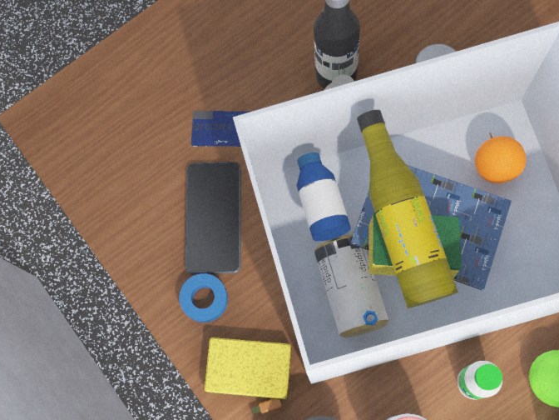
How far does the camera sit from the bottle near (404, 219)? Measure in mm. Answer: approx. 912mm
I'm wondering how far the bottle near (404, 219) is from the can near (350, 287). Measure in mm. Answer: approx. 150mm
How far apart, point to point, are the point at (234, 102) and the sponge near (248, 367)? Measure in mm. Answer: approx. 384mm
